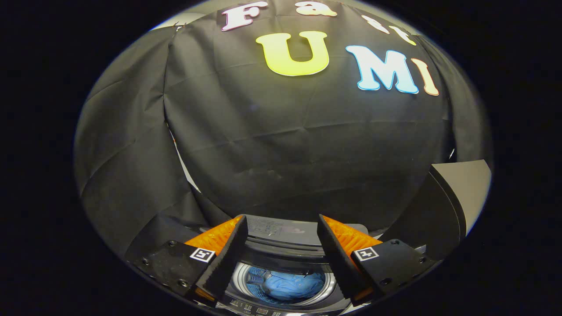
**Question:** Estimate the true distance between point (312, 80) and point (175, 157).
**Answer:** about 71.2 cm

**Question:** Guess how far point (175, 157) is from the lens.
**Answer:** about 49.7 cm

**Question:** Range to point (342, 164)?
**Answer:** about 68.3 cm

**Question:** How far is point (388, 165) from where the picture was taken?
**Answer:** about 65.1 cm

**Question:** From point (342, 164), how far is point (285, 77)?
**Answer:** about 54.1 cm

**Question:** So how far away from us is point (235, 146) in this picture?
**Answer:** about 59.9 cm

